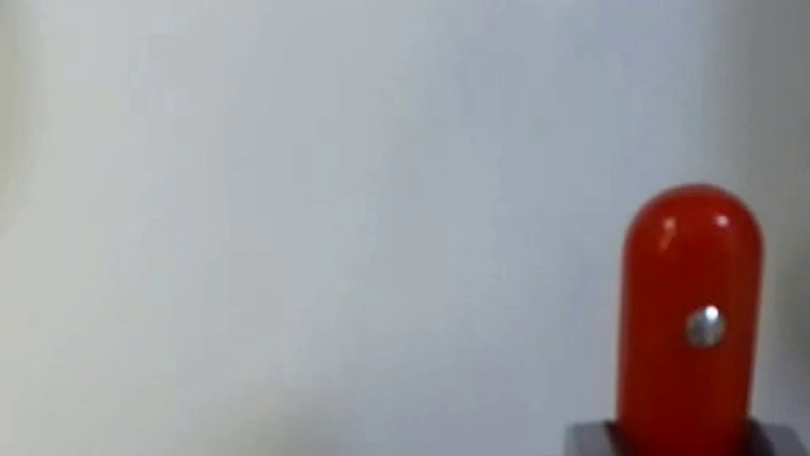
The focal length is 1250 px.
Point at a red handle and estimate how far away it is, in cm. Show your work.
Pixel: (691, 290)
Edge pixels: (616, 410), (745, 421)
Size in pixels = sqrt((745 - 616)^2 + (421 - 410)^2) = 129 px
Physical size ≈ 1.7 cm
Depth = focal length * physical size / size in pixels = 1250 * 1.7 / 129 = 16.5 cm
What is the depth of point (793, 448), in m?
0.161
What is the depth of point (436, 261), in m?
0.213
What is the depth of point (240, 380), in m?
0.215
